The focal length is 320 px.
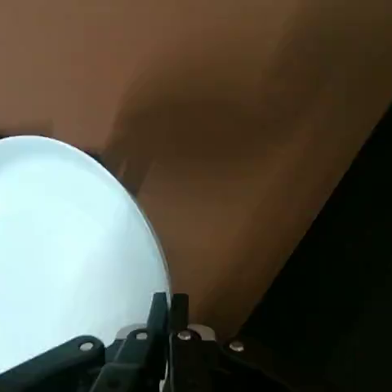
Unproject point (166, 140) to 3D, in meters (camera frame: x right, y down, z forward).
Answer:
(-0.038, -0.072, 0.412)

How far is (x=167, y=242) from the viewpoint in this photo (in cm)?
50.2

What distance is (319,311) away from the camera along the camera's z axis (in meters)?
0.576

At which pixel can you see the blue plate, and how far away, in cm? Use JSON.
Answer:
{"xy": [42, 261], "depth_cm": 17.5}

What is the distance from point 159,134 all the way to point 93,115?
0.085 meters

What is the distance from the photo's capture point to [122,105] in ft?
1.205

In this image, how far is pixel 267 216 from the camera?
22.09 inches

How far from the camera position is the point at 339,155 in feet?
1.812

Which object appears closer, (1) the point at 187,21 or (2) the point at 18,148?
(2) the point at 18,148

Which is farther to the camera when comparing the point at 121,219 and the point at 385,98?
the point at 385,98

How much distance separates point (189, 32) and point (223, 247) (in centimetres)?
34.4

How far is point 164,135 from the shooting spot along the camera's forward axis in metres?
0.407

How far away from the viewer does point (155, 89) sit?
372 mm

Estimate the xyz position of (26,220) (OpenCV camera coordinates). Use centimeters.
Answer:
(-9.6, 1.4, 17.5)

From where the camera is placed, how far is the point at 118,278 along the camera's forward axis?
0.534ft

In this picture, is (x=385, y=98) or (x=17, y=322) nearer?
(x=17, y=322)

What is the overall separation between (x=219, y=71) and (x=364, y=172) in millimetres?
325

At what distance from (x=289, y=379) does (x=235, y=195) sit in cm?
42.5
